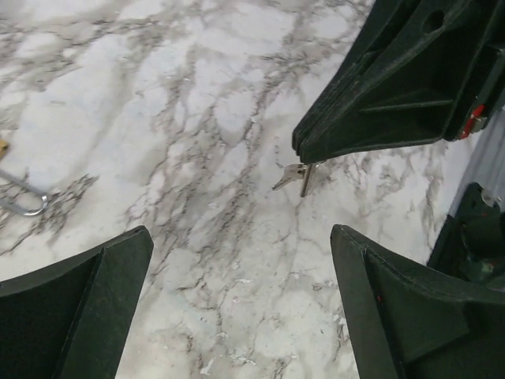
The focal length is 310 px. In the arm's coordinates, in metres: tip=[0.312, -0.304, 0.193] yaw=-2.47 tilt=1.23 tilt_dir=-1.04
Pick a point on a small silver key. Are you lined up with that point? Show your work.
Small silver key: at (296, 176)
Going straight down, the gripper lands at: (180, 265)
Gap right in the image ≈ 0.040 m
Gap up in the image ≈ 0.039 m
Image right, in the arm's axes = (cos(yaw), sin(yaw)) = (cos(-2.47), sin(-2.47)) = (-0.783, -0.622)
Image up, in the arm's axes = (-sin(yaw), cos(yaw)) = (0.622, -0.783)
Move = gap right × image right + gap up × image up = 0.040 × (-0.783, -0.622) + 0.039 × (0.622, -0.783) = (-0.007, -0.055) m
Goal = tip + move = (0.312, -0.304) + (-0.007, -0.055) = (0.305, -0.359) m
Length of the move = √((-0.007)² + (-0.055)²) = 0.055 m
Lined up (within 0.02 m)? 0.055 ≥ 0.02, so no
